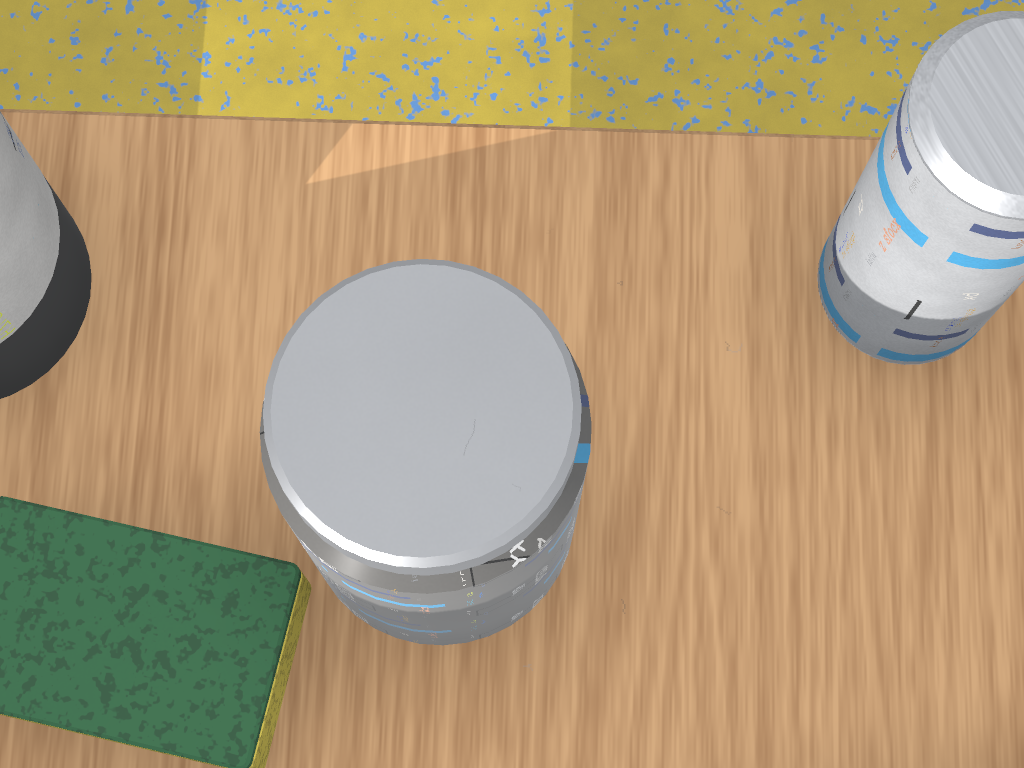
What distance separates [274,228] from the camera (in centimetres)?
54.4

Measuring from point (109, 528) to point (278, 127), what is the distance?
5.63 inches

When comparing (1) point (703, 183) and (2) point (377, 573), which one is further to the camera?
(1) point (703, 183)

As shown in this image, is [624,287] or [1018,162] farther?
[624,287]

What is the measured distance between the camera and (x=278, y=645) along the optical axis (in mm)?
478

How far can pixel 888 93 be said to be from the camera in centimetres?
127.0

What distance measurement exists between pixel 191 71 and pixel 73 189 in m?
0.75

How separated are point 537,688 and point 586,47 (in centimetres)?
84.0

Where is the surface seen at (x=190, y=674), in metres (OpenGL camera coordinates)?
(-0.087, -0.079, -0.476)

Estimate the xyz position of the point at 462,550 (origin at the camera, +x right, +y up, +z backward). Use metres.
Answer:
(-0.011, -0.037, -0.388)

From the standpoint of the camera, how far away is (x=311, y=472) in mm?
392

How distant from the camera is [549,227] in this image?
545 mm

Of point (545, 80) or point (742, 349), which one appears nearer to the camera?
point (742, 349)

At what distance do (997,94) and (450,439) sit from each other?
15.1 cm

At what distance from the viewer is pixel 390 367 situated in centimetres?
39.9

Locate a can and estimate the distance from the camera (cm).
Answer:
[937, 204], 42.0 cm

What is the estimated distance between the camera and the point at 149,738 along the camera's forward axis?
0.47 meters

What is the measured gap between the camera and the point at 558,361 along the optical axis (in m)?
0.40
